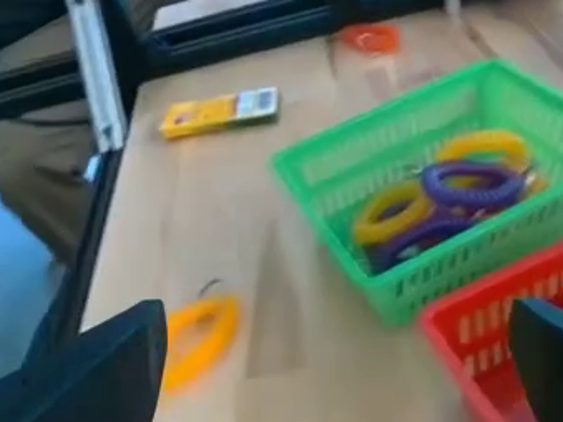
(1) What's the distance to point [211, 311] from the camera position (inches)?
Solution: 11.8 in
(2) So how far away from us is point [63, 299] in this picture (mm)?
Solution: 344 mm
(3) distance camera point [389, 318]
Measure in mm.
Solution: 262 mm
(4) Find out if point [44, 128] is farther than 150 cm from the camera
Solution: Nope
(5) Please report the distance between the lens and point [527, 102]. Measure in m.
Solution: 0.299 m
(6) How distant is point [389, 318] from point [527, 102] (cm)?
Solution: 14.7 cm
